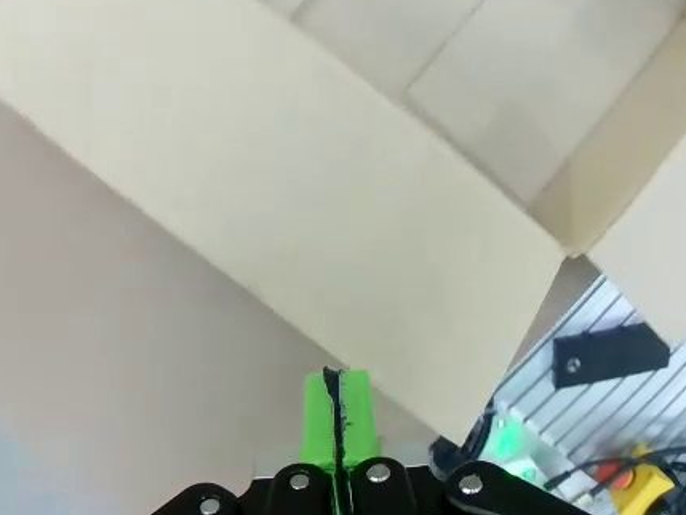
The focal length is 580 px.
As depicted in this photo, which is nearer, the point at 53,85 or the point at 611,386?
the point at 53,85

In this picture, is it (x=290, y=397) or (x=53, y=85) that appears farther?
(x=290, y=397)

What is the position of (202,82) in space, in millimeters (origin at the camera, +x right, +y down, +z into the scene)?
(-68, -86, 269)

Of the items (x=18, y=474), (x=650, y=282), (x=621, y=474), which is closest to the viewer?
(x=650, y=282)

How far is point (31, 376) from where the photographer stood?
477mm

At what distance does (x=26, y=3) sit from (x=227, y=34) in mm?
108

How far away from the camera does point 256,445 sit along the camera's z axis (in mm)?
490

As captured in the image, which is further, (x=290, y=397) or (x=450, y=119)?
(x=290, y=397)

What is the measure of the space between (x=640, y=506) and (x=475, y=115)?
52.0 cm

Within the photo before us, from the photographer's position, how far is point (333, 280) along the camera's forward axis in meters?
0.273

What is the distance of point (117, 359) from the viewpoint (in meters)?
0.467

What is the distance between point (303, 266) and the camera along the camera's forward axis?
269 mm

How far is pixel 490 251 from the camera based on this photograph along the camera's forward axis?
0.309 m

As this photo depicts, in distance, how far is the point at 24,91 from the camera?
236 mm

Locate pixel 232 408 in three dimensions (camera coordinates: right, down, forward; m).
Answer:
(-0.093, 0.130, 0.479)

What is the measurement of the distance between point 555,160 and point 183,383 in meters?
0.349

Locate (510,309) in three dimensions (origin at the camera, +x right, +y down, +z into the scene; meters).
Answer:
(0.092, 0.028, 0.307)

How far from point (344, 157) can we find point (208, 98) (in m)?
0.074

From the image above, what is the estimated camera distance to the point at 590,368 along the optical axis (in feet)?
1.988

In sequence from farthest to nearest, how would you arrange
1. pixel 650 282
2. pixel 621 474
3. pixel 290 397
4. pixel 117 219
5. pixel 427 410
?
pixel 621 474 > pixel 290 397 > pixel 117 219 > pixel 650 282 > pixel 427 410

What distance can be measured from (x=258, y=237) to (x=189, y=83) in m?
0.084

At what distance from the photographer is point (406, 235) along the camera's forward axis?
0.958ft

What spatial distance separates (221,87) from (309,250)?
92 millimetres
